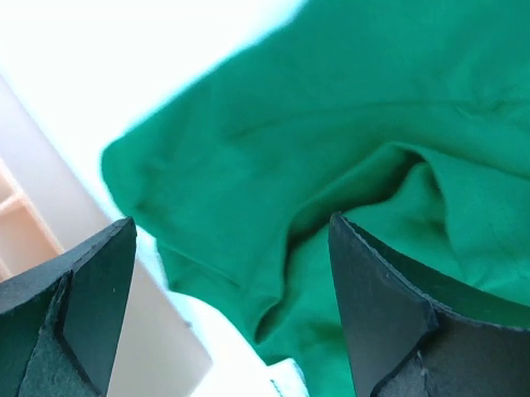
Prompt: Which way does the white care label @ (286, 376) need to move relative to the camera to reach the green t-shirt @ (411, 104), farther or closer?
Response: Closer

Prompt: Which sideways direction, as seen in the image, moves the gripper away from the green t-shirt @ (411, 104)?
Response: Left

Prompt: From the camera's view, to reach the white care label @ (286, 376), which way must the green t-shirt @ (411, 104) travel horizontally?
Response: Left

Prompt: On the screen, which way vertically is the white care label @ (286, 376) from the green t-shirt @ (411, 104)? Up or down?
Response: Down

